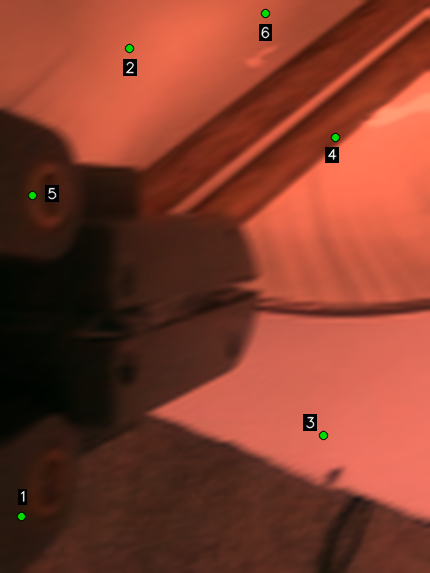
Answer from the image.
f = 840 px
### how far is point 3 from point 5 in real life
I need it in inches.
Straight line: 4.2 inches.

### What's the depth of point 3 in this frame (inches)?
Close to 6.4 inches.

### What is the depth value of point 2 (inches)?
Somewhere near 5.5 inches.

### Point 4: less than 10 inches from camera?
yes

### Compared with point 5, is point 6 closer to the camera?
no

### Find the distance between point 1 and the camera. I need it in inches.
Roughly 2.7 inches from the viewpoint.

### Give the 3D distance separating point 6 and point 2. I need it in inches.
Around 1.0 inches, point to point.

